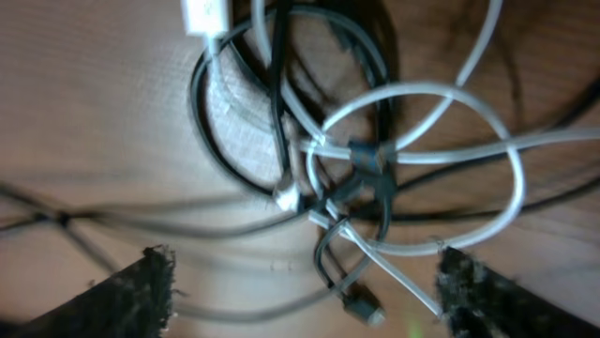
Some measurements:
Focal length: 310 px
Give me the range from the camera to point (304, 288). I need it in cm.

Roughly 21.0 cm

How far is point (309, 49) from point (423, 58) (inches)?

Roughly 1.7 in

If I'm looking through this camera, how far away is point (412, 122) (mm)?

Roughly 133 mm

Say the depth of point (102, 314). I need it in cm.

Roughly 6.4 cm

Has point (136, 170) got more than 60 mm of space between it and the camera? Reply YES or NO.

YES

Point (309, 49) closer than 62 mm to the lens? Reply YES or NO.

NO

